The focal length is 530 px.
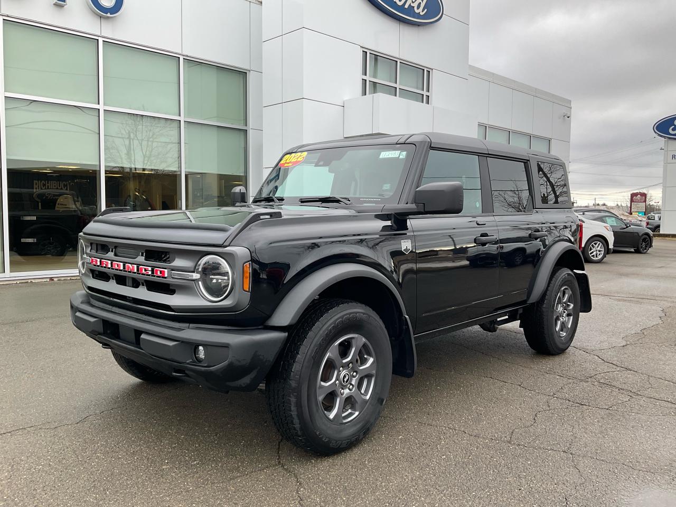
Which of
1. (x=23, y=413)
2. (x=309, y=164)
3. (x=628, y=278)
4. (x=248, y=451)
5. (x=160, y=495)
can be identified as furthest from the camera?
(x=628, y=278)

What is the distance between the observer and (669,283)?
10742 mm

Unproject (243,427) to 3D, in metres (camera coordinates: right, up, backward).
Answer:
(-0.61, -1.12, -3.38)

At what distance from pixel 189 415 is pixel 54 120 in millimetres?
8560

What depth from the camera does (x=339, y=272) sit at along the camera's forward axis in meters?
2.93

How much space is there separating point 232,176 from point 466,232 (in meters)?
9.44

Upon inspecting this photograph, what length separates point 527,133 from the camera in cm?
2041

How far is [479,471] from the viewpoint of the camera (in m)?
2.84

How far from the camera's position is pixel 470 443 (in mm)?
3174

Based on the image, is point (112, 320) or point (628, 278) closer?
point (112, 320)

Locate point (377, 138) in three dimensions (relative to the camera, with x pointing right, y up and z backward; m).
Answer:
(0.31, 0.90, -4.11)

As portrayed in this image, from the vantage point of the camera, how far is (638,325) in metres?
6.64

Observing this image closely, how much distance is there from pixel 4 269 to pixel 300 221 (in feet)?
29.1

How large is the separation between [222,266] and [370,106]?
9675 mm

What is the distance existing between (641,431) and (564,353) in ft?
6.23

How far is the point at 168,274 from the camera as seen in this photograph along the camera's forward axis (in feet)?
8.99

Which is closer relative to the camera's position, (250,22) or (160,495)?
(160,495)

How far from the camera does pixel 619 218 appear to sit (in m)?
17.6

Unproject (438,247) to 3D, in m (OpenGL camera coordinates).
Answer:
(0.70, 0.04, -3.65)

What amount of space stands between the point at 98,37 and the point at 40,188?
3.16 m

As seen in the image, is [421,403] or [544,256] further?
[544,256]

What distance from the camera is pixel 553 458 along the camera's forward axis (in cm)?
301

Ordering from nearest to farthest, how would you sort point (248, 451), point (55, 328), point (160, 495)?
point (160, 495) < point (248, 451) < point (55, 328)
